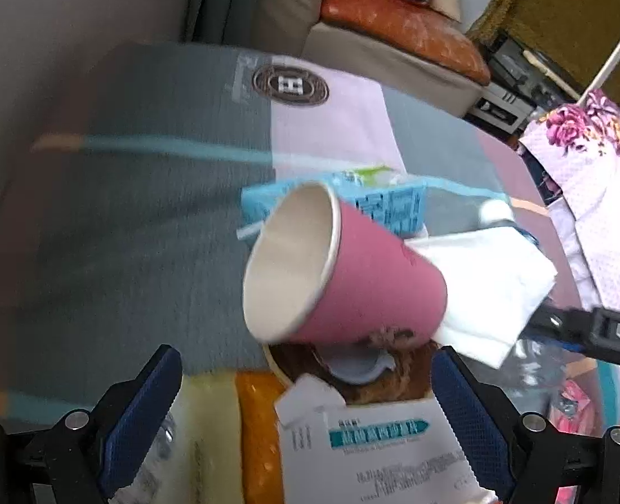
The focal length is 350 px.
<question>What's the range from the camera to the point at 279,152? In centimeters, please. Reply in plain English.</question>
<answer>The point at 279,152 sits 28.0 cm from the camera.</answer>
<question>Next, the distance between the point at 135,142 and the point at 168,297. In centimeters, please. Reply in plain English.</question>
<answer>The distance of the point at 135,142 from the point at 168,297 is about 13.4 cm.</answer>
<question>Compute the norm of the vector from the point at 531,106 to the point at 279,152. In centimeters, please. Reply in plain English.</question>
<answer>The point at 531,106 and the point at 279,152 sit about 160.9 cm from each other.</answer>
<question>What distance separates the point at 155,236 from the camera? In centimeters, please. Reply in plain English.</question>
<answer>The depth at the point at 155,236 is 20.7 cm.</answer>
